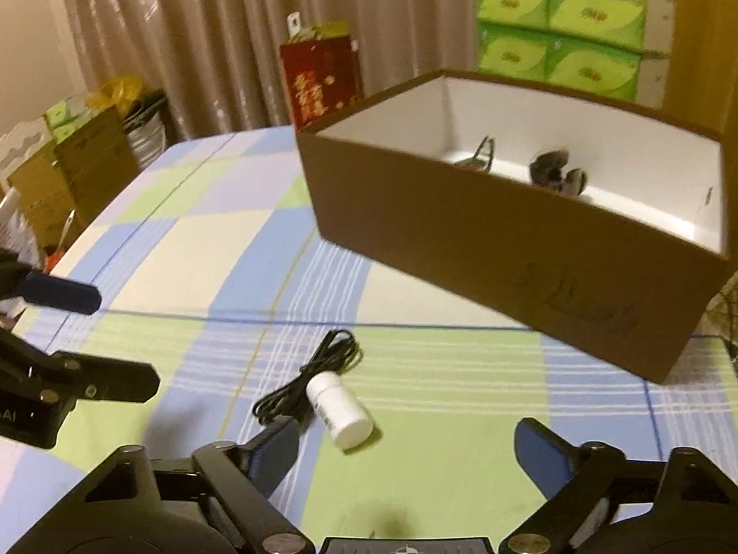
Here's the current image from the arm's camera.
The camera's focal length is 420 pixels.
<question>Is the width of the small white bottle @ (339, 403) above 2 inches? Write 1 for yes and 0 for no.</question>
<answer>0</answer>
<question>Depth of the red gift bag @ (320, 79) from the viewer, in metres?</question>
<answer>approx. 0.490 metres</answer>
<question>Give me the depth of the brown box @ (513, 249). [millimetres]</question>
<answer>approx. 268 millimetres</answer>
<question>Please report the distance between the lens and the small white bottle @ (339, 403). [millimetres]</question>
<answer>approx. 250 millimetres</answer>
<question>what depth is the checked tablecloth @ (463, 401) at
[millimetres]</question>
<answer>approx. 274 millimetres</answer>
